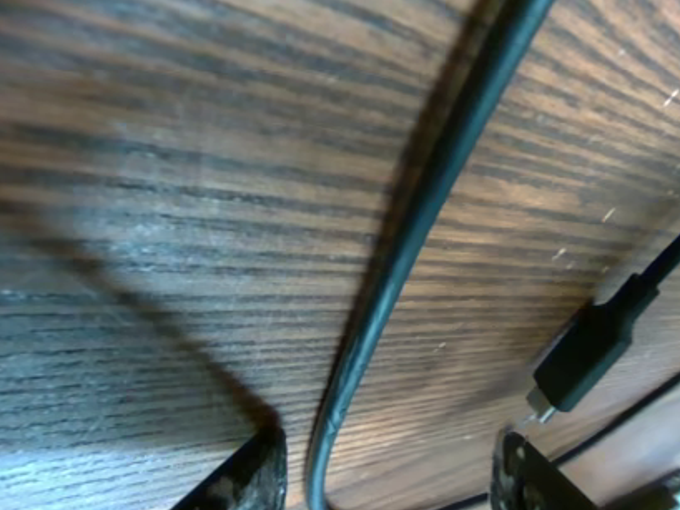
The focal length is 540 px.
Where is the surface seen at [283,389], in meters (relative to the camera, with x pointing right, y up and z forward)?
(-0.009, -0.022, 0.088)

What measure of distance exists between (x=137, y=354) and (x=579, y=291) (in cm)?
8.5

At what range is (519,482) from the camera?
0.235ft

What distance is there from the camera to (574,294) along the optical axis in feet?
0.356

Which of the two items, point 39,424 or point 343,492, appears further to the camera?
point 343,492

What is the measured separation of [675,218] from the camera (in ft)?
0.338

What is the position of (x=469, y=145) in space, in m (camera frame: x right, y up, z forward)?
(0.015, 0.013, 0.062)

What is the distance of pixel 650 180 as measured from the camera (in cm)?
8.8

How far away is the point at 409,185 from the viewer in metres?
0.066

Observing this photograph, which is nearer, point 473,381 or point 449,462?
point 473,381

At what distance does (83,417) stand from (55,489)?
0.018 metres

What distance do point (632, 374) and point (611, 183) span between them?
11.7 cm

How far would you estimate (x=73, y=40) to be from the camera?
1.63 inches

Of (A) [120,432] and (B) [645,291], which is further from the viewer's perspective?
(B) [645,291]

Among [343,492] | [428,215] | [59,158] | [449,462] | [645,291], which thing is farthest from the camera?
[449,462]

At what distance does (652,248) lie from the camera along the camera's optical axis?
0.355 feet

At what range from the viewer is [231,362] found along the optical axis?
7.7 cm

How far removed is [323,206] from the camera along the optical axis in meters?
0.063

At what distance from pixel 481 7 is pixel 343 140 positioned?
19mm

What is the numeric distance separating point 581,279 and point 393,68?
0.234 feet

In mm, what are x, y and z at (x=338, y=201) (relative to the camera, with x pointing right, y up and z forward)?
(0, 6, 63)

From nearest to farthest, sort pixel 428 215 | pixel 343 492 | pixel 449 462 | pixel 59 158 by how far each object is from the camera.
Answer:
1. pixel 59 158
2. pixel 428 215
3. pixel 343 492
4. pixel 449 462

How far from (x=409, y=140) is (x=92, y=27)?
0.033 m
